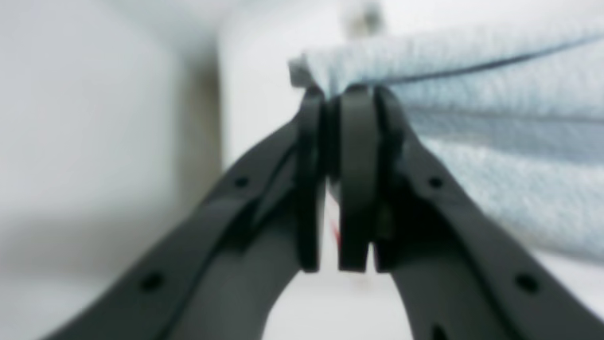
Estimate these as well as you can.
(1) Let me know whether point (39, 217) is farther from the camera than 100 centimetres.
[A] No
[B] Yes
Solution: A
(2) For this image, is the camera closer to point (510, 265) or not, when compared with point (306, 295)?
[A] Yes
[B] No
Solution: A
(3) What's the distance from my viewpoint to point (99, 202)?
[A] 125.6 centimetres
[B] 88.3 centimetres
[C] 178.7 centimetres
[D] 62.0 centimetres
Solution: D
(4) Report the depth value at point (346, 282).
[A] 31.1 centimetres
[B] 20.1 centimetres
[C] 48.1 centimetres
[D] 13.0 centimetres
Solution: C
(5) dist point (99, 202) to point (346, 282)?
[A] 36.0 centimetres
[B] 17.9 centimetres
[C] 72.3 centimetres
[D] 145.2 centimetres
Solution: A
